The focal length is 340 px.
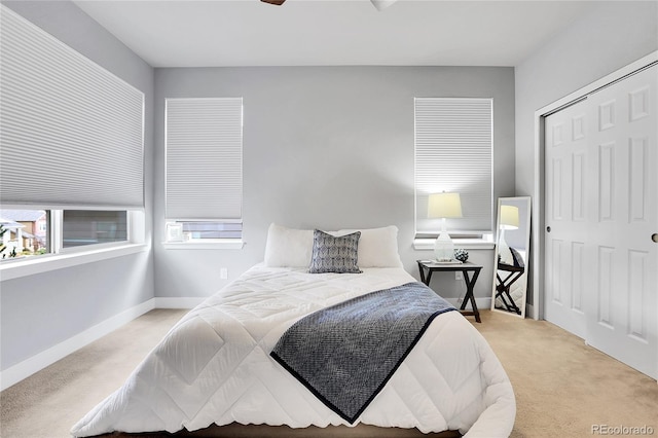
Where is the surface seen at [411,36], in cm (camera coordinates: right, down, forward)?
(80, -176, 332)

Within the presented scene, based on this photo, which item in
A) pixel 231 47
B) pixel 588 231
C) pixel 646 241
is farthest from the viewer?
pixel 231 47

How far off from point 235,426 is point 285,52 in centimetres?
343

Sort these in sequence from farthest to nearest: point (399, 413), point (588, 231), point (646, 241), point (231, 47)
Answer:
point (231, 47)
point (588, 231)
point (646, 241)
point (399, 413)

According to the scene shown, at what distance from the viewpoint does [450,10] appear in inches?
114

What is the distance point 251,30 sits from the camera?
322 cm

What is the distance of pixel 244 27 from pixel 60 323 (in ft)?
9.63

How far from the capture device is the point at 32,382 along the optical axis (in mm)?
2297

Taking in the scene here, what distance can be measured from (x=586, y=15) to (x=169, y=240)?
4692mm

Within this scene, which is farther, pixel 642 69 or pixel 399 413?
pixel 642 69

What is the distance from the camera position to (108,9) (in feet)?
9.51

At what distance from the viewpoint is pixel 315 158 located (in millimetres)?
4016

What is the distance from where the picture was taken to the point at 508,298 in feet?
12.6

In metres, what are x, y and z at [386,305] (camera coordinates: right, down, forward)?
(0.32, 0.49, 1.96)

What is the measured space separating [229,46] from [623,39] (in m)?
3.40

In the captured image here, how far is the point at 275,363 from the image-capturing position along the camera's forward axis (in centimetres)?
164

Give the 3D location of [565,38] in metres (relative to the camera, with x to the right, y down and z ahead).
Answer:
(2.21, -1.68, 3.20)

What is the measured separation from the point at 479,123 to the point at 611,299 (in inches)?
88.9

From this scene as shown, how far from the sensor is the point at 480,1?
110 inches

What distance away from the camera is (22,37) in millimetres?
2338

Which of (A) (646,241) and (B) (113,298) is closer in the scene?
(A) (646,241)

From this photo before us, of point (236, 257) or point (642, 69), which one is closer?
point (642, 69)

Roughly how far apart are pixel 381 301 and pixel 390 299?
0.07m
